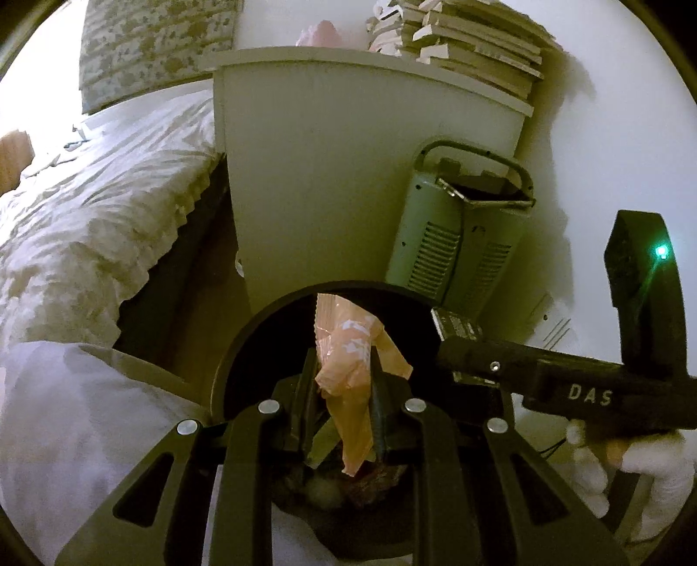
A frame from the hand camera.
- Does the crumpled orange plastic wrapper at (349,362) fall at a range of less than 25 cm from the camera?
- Yes
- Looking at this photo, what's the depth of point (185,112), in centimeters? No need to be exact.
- Approximately 88 cm.
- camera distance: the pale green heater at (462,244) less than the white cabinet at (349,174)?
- Yes
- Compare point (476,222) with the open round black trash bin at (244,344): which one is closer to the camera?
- Looks like the open round black trash bin at (244,344).
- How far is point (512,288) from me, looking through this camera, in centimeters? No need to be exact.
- Looks like 52 cm.
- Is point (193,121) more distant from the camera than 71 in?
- No
